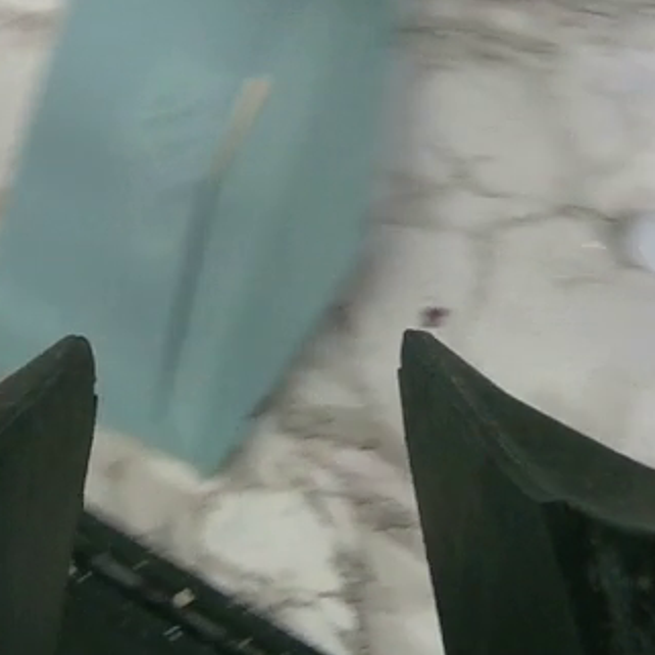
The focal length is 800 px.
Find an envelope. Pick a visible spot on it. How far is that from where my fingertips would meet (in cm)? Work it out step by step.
Where the fingertips would meet: pixel (246, 351), depth ≈ 14.9 cm
Envelope: pixel (182, 225), depth ≈ 31.1 cm
Forward = object depth − fingertip depth = 31.1 − 14.9 = 16.2 cm
Right of the fingertips ≈ -3.1 cm
Down from the fingertips ≈ -2.8 cm
Straight-line distance = √(forward² + right² + down²) = √(16.2² + (-3.1)² + (-2.8)²) = 16.7 cm
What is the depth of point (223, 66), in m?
0.30
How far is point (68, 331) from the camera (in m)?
0.33
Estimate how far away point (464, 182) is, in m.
0.28
